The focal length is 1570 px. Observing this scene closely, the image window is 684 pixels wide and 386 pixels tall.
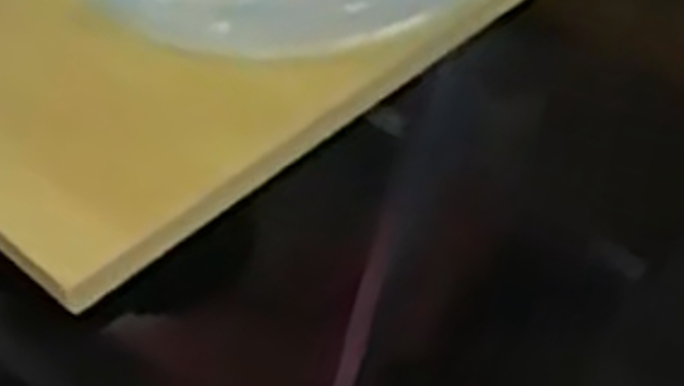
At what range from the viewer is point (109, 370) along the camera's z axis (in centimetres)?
125.8

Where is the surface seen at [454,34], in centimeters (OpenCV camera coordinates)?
(4.3, -6.0, 59.1)

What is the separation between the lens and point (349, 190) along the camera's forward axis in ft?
3.67

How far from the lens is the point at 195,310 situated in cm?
118.8

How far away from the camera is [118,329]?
3.977 feet

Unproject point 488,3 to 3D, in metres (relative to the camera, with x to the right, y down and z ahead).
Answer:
(0.056, -0.073, 0.598)

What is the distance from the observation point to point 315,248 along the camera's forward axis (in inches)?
45.01

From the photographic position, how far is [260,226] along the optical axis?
1155 mm

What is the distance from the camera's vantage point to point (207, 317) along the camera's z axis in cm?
118.7

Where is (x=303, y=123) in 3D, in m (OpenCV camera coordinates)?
(-0.014, -0.025, 0.561)

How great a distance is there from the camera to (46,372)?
51.87 inches

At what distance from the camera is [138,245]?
1.743ft
